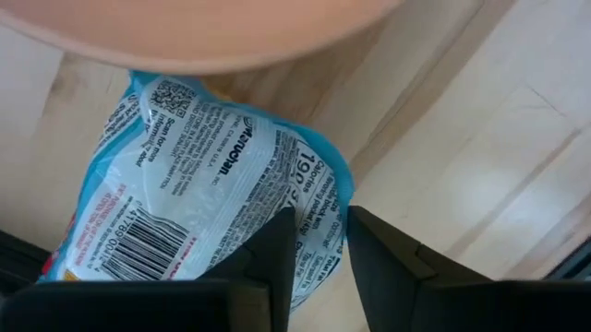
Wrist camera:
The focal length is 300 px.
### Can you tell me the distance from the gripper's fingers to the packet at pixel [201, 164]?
Around 4.8cm.

